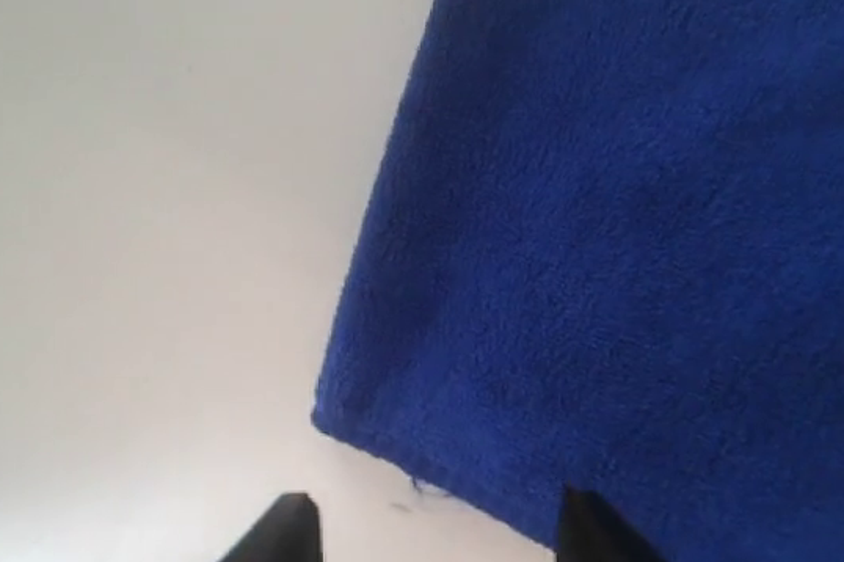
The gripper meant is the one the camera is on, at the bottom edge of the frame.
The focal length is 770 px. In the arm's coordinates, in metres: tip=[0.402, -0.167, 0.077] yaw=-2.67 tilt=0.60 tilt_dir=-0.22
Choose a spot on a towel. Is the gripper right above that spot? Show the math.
Towel: at (620, 149)
Going straight down, the gripper lands at: (540, 496)
Error right in the picture ≈ 0.018 m
Error up in the picture ≈ 0.070 m
Picture right, in the arm's axes = (cos(yaw), sin(yaw)) = (cos(-2.67), sin(-2.67)) = (-0.891, -0.454)
Picture up, in the arm's axes = (-sin(yaw), cos(yaw)) = (0.454, -0.891)
Move = error right * picture right + error up * picture up = 0.018 * (-0.891, -0.454) + 0.070 * (0.454, -0.891) = (0.016, -0.071) m
Goal = tip + move = (0.402, -0.167) + (0.016, -0.071) = (0.418, -0.238) m
Distance to move = sqrt(0.016^2 + (-0.071)^2) = 0.073 m
Lined up (within 0.02 m)? 0.073 >= 0.02, so no
